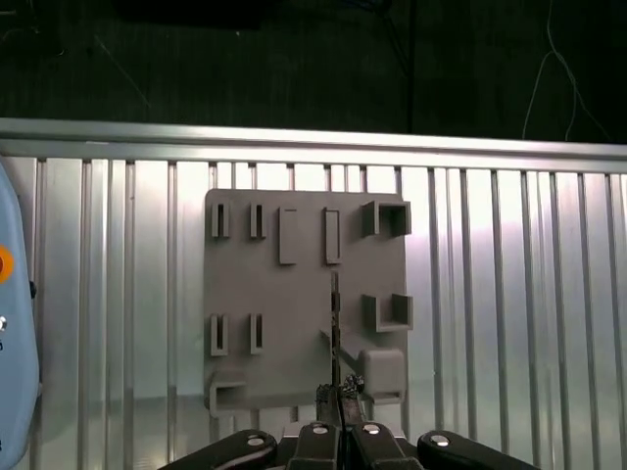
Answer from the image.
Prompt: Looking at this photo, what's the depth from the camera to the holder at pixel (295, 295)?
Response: about 0.391 m

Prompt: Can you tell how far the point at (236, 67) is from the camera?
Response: about 1.210 m

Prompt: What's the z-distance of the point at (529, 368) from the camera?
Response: about 0.440 m

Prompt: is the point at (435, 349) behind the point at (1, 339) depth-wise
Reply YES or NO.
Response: YES

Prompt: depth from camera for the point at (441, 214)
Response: about 0.433 m

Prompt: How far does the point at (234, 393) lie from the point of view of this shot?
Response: about 0.359 m

